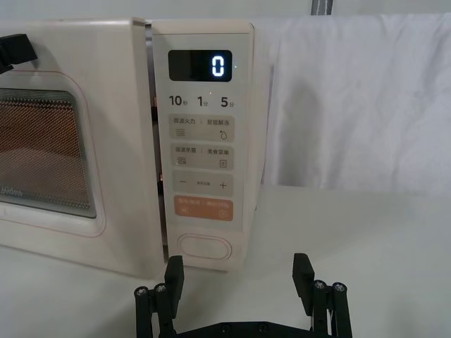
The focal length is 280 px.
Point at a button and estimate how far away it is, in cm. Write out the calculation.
Position in the image: (205, 248)
Opposite edges: (178, 243), (231, 249)
Size in pixels = √((231 − 178)² + (249 − 243)²) = 53 px
True size ≈ 5.7 cm
Distance = focal length × true size ÷ size in pixels = 280 × 5.7 ÷ 53 = 30.1 cm
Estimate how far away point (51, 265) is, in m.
0.317
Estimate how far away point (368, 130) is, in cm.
54.4
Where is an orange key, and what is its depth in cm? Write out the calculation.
Position in the image: (203, 205)
Opposite edges: (175, 204), (233, 211)
Size in pixels = √((233 − 175)² + (211 − 204)²) = 58 px
True size ≈ 5.8 cm
Distance = focal length × true size ÷ size in pixels = 280 × 5.8 ÷ 58 = 28.0 cm
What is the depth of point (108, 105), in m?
0.225
